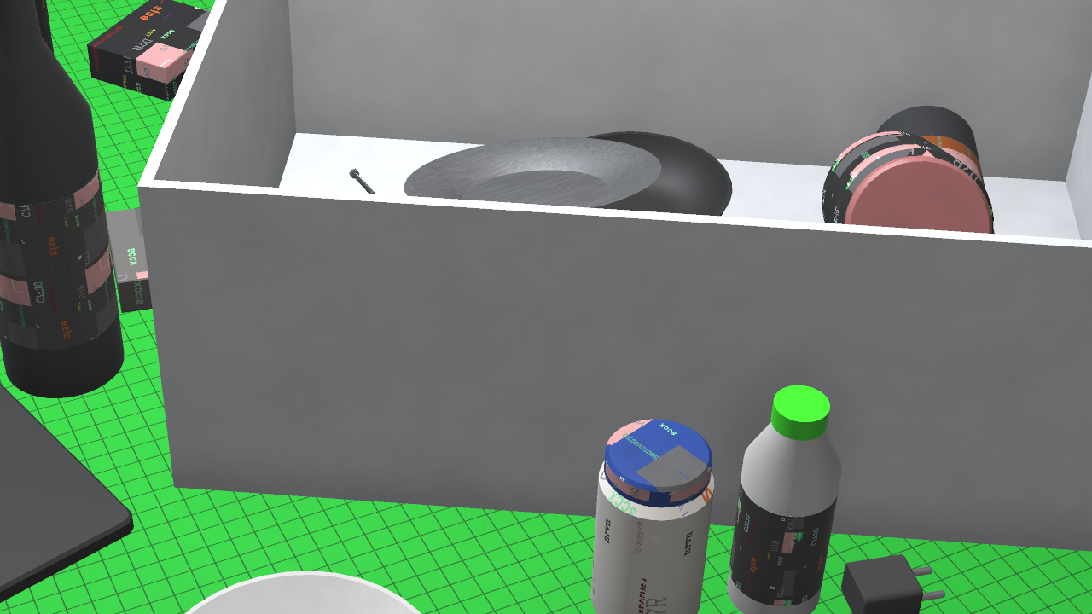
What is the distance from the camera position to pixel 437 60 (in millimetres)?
1401

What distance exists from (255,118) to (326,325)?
0.907 feet

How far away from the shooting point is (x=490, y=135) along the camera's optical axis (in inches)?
56.62

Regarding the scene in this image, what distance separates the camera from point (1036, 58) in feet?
4.484

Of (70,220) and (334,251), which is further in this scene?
(70,220)

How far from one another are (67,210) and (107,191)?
0.265 meters

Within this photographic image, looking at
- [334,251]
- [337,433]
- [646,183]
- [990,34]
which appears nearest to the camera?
[334,251]

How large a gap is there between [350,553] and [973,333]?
378 mm

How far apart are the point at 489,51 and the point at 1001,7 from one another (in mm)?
370

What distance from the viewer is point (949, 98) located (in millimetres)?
1392

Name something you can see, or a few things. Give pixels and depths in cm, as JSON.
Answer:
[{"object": "box", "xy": [148, 48], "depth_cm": 148.5}, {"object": "bottle", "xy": [785, 508], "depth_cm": 101.4}]

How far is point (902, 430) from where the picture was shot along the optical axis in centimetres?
107.5

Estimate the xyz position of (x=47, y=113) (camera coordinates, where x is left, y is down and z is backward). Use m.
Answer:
(0.287, -0.111, -1.088)

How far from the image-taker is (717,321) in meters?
1.036

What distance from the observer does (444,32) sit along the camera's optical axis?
138.6 centimetres

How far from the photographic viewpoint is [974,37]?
1360 millimetres

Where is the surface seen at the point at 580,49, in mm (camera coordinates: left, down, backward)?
(-25, -189, -1387)

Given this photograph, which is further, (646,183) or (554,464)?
(646,183)
